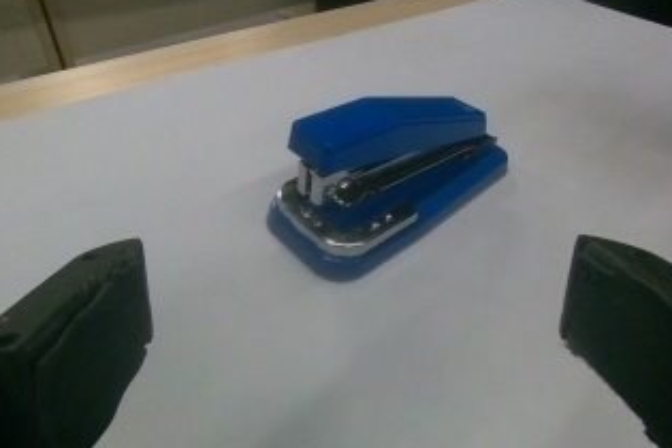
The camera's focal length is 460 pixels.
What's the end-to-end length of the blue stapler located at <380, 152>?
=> Around 11.4 centimeters.
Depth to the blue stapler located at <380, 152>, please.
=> Around 18.8 centimeters.
